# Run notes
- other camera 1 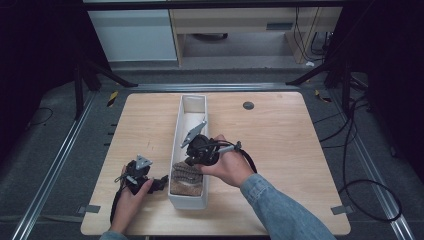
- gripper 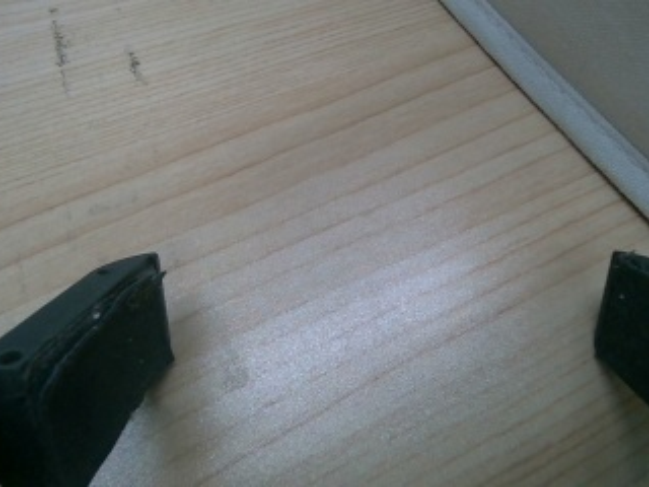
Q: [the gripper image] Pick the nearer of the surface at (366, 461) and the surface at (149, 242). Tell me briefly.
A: Pretty sure it's the surface at (366, 461).
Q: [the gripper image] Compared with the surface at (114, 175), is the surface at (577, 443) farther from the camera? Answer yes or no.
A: No.
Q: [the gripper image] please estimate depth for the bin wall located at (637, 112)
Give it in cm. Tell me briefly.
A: I'd estimate 11.5 cm.
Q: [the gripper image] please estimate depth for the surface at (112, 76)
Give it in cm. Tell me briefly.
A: About 13.8 cm.
